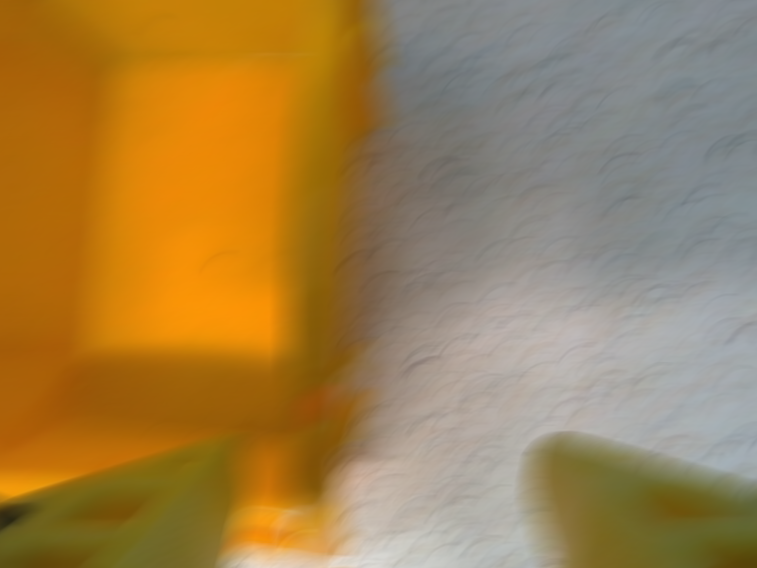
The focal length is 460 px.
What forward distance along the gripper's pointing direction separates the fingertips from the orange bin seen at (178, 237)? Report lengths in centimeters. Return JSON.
{"value_cm": 9.9}
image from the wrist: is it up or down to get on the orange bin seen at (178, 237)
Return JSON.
{"value": "up"}
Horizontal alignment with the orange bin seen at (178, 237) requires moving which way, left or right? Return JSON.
{"value": "left"}
